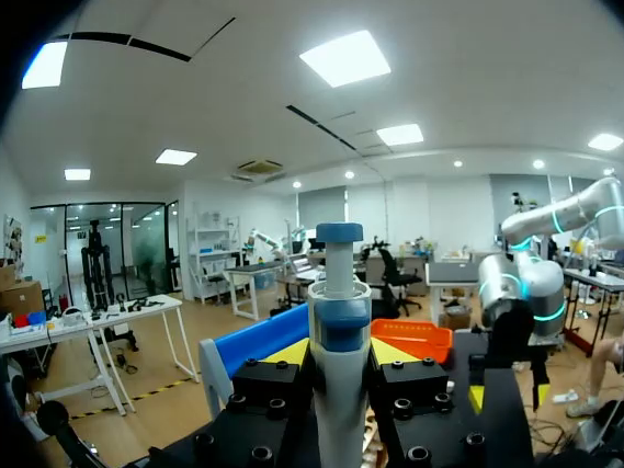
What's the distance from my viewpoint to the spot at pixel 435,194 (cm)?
I'd say 476 cm.
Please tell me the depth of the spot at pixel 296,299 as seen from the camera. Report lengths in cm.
Somewhere near 313 cm.
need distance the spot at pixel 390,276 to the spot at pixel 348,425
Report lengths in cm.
Around 312 cm, point to point.
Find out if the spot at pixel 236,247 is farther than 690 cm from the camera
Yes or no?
no
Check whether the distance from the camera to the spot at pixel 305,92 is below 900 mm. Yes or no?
no
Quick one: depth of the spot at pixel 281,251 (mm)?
Maybe 3052 mm.
